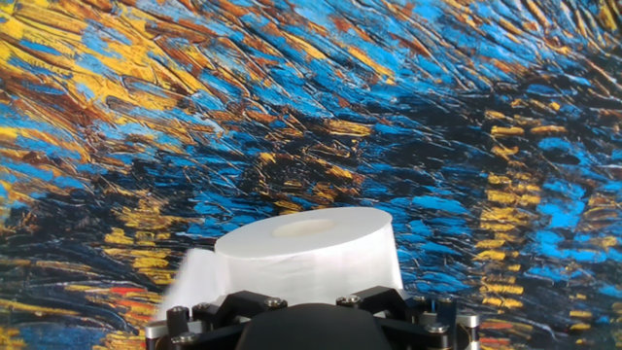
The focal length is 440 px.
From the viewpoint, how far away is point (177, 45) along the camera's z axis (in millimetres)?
316

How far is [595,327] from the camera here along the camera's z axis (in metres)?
0.364

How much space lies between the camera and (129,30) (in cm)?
31.3

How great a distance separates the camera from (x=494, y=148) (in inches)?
13.37

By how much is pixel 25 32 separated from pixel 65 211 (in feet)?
0.425

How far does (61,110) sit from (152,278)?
138 mm

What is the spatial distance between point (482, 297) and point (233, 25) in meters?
0.283

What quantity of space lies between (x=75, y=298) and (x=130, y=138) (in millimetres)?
129

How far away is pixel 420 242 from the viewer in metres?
0.344

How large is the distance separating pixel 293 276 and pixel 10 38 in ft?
0.887

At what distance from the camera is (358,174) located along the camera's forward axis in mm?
335

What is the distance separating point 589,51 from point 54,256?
16.98 inches

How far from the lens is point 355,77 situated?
326 mm

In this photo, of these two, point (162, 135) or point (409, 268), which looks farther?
point (409, 268)

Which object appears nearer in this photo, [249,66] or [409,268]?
[249,66]

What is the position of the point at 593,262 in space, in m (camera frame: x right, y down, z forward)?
(0.226, 0.067, 0.357)

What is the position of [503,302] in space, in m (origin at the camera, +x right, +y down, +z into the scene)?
(0.152, 0.098, 0.355)

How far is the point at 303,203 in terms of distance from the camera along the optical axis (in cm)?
33.5

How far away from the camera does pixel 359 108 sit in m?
0.328

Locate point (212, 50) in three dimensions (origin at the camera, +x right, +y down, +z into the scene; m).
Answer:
(-0.074, -0.094, 0.318)
